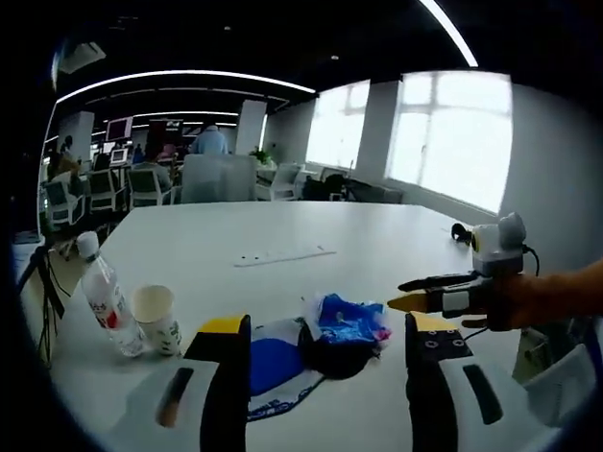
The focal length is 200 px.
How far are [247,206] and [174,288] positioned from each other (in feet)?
2.074

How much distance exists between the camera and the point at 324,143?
13.279 ft

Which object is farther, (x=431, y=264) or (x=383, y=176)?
(x=383, y=176)

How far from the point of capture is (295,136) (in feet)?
16.287

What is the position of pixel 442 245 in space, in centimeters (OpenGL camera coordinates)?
(62.9, -8.4, -75.5)

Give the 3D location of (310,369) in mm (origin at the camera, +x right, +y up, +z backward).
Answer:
(7, -189, -219)

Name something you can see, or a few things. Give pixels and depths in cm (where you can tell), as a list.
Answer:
- white-and-blue flat packet (270, 364): 21.7 cm
- white tabletop (283, 229): 71.1 cm
- thin white strip (283, 255): 53.5 cm
- bright blue plastic pack (349, 319): 27.8 cm
- paper cup (157, 320): 17.5 cm
- clear plastic bottle (107, 300)

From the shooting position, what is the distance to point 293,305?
354 mm

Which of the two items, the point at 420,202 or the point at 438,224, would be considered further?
the point at 420,202

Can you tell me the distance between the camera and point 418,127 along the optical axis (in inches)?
87.73

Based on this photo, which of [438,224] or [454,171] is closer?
[438,224]

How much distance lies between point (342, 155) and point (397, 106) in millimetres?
1456

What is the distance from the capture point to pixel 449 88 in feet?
5.469

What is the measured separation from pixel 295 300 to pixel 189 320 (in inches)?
7.88

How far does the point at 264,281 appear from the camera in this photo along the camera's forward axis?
1.365 feet

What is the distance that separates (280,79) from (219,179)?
354.3 cm

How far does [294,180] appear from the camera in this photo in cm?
275.9

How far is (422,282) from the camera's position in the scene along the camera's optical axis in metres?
0.260
